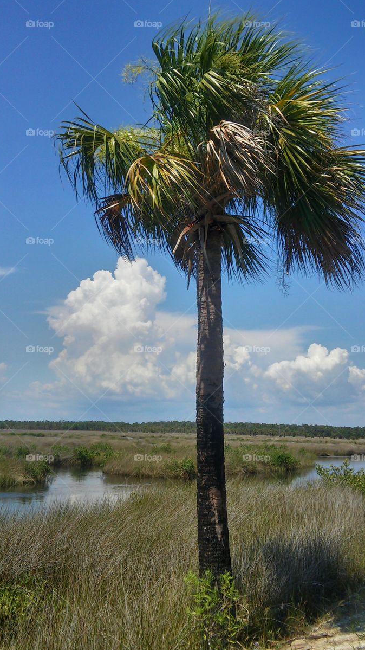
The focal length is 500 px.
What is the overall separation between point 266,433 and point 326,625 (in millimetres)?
58526

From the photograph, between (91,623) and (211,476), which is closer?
(91,623)

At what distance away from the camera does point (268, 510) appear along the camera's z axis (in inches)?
371

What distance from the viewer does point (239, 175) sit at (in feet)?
16.0

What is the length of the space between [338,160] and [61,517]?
6369mm

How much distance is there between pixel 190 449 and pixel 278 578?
24117mm

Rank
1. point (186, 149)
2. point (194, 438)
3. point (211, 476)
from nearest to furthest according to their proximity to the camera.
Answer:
point (211, 476)
point (186, 149)
point (194, 438)

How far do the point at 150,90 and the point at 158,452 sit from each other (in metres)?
23.9

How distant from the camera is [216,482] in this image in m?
5.04

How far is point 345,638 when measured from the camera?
16.8ft

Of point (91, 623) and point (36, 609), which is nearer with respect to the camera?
point (91, 623)

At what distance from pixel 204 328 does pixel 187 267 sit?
2.11 meters

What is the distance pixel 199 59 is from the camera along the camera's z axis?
5415 millimetres

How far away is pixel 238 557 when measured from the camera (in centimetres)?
612

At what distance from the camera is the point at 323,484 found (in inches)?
529

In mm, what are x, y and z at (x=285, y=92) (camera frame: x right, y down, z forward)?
(1214, -2735, 5836)

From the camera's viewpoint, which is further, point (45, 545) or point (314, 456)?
point (314, 456)

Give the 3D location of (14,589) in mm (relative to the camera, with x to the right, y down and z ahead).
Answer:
(-1844, 2906, 5525)

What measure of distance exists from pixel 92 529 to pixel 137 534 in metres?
0.64

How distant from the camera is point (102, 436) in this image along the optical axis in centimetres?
4463

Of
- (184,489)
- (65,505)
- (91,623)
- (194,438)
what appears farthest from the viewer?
(194,438)

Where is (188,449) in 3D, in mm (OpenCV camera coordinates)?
(371, 7415, 29834)

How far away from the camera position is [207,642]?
4.47 metres
